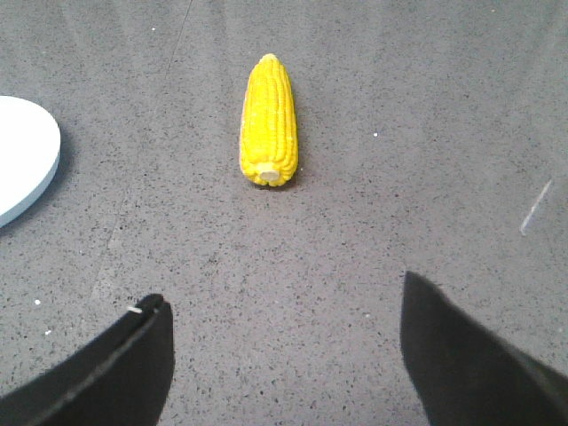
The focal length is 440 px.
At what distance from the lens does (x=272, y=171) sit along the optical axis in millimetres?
360

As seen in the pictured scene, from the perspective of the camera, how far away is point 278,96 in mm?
406

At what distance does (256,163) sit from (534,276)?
230 millimetres

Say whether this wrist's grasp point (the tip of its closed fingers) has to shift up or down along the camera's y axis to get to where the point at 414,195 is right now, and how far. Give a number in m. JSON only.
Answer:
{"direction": "up", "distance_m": 0.038}

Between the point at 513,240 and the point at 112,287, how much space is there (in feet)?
1.03

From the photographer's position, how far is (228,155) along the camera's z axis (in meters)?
0.41

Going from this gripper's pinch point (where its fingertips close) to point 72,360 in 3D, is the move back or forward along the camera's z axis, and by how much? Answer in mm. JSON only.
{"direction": "back", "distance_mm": 35}

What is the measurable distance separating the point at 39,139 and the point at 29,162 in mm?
27

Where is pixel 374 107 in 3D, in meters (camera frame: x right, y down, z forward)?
(0.099, -0.101, 0.465)

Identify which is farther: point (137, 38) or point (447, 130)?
point (137, 38)

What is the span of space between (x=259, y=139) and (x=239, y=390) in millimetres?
193

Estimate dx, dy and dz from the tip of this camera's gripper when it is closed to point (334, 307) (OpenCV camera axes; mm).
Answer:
(35, 43, 197)

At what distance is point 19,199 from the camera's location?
35.4 centimetres

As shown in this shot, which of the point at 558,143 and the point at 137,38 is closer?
the point at 558,143

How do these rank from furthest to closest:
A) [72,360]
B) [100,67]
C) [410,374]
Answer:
[100,67] → [410,374] → [72,360]

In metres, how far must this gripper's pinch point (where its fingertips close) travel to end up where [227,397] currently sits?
0.18

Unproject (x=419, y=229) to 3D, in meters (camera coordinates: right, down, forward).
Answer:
(0.113, 0.022, 0.360)

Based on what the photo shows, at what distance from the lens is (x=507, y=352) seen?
8.0 centimetres

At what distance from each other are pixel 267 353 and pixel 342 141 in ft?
0.73

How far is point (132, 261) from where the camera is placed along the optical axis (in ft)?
1.10

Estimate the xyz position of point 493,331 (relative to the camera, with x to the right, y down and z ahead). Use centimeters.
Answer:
(14.6, 8.9, 30.4)

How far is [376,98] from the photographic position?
47.6 centimetres

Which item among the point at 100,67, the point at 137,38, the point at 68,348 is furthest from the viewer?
the point at 137,38

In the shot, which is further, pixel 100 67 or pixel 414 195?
pixel 100 67

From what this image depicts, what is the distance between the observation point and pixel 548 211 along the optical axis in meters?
0.37

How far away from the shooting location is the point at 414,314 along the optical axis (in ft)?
0.35

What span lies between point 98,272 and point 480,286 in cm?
28.5
